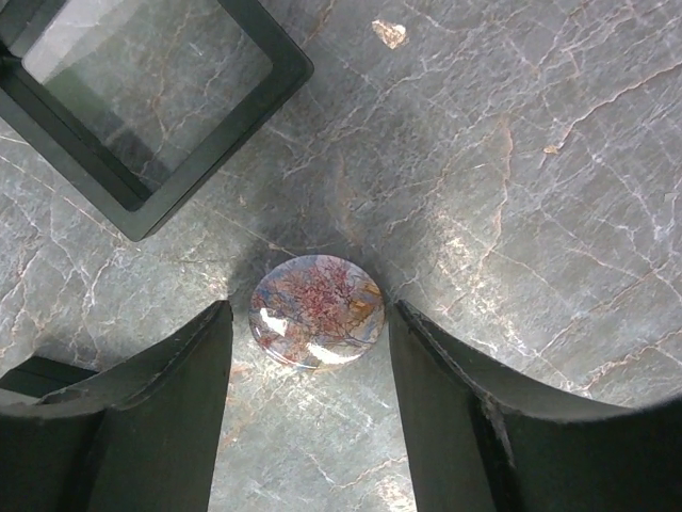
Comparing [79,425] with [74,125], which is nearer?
[79,425]

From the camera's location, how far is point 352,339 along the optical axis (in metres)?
0.152

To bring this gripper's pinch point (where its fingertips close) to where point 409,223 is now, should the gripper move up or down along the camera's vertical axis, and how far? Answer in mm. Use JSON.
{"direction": "up", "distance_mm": 27}

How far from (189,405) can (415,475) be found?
0.059 meters

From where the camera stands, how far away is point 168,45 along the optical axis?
0.129m

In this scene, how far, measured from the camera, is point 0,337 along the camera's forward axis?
158mm

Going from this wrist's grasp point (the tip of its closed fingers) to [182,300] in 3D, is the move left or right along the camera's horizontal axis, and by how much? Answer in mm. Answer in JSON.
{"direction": "left", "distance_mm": 44}

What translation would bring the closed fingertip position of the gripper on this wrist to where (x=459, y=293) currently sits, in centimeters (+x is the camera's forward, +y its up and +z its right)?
(0.3, 0.5, 4.8)

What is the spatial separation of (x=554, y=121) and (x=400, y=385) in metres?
0.088

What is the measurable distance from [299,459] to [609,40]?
16.8cm

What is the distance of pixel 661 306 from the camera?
153 millimetres

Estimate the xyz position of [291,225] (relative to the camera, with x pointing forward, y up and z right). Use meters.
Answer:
(0.145, 0.010, -0.016)

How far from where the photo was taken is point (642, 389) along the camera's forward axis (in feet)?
0.533

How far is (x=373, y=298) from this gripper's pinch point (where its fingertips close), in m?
0.021

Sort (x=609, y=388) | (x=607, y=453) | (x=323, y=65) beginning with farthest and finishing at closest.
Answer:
(x=609, y=388) → (x=323, y=65) → (x=607, y=453)

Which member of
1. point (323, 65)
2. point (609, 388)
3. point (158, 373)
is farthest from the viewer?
point (609, 388)

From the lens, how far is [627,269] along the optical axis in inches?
5.88

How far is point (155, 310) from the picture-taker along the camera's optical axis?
0.507 feet

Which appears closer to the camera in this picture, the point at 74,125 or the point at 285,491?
the point at 74,125

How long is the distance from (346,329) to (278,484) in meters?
0.075

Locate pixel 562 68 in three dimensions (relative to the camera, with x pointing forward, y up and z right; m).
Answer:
(0.131, 0.052, 0.061)

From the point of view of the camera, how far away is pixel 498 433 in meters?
0.064

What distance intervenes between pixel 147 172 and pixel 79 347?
70 millimetres

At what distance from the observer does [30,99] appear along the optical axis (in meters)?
0.121

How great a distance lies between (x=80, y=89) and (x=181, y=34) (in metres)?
0.035

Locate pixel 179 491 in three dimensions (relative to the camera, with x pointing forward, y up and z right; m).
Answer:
(0.089, -0.047, -0.032)

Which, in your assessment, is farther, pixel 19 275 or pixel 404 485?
pixel 404 485
